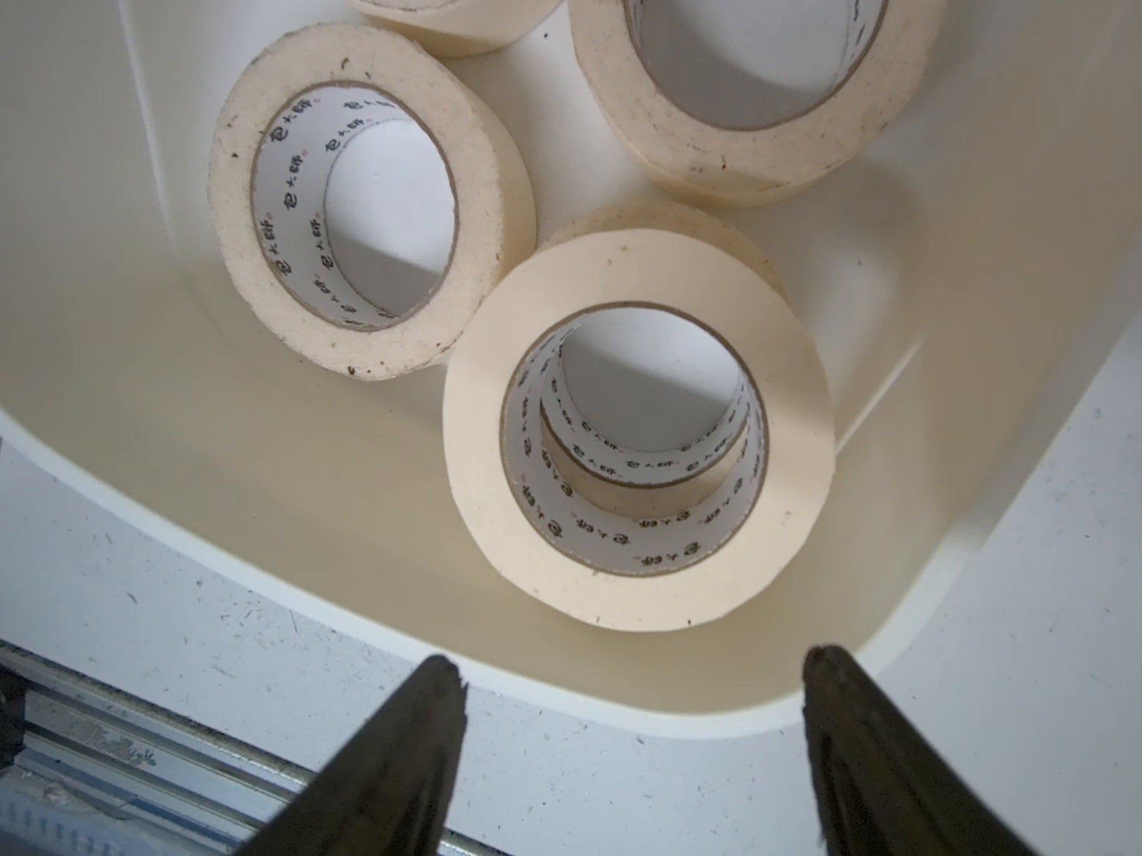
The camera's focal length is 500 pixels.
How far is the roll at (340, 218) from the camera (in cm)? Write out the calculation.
Actual size ≈ 11.2 cm
Endpoints: (257, 316), (458, 80)
Size in the image = √((458 − 257)² + (316 − 80)²) = 310 px
Depth = focal length × actual size / size in the image = 500 × 11.2 / 310 = 18.1 cm
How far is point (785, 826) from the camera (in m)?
0.262
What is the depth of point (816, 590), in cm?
16.4
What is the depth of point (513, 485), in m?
0.157
